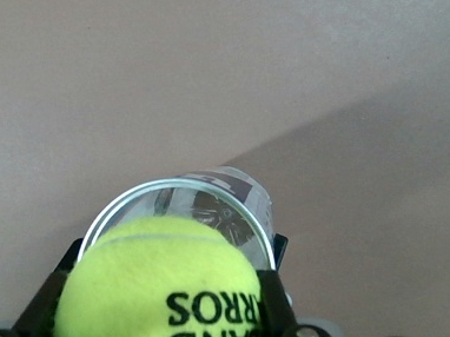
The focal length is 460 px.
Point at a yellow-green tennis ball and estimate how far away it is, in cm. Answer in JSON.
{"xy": [158, 315], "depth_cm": 11.3}
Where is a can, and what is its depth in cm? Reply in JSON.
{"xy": [220, 197], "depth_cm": 16.2}
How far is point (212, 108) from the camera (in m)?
0.36
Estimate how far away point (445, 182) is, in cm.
35.0
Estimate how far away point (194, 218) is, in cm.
16.6
